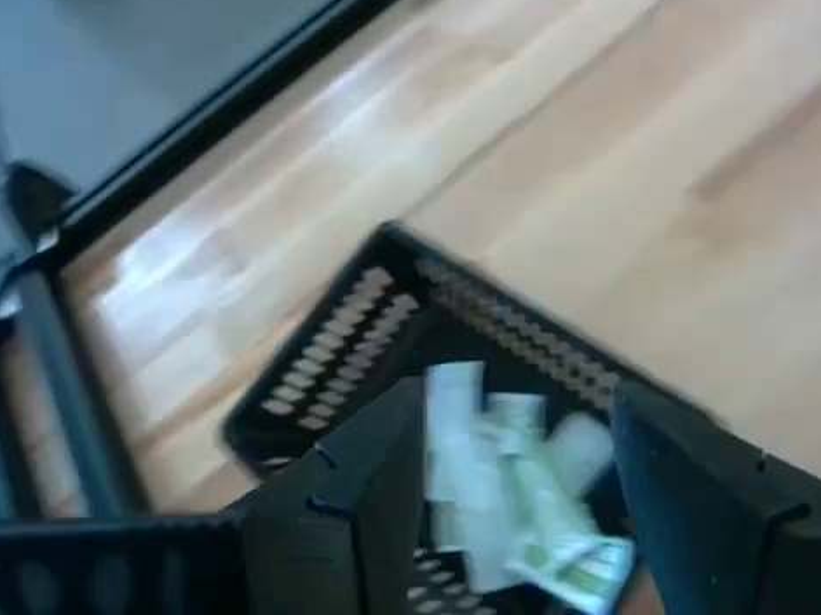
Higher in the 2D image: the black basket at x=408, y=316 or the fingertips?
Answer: In the 2D image, the black basket at x=408, y=316 appears higher than the fingertips.
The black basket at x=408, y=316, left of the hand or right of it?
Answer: The black basket at x=408, y=316? left.
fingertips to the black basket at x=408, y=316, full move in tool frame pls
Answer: The gripper should go 4.2 cm to the left, 4.1 cm down and 15.4 cm forward.
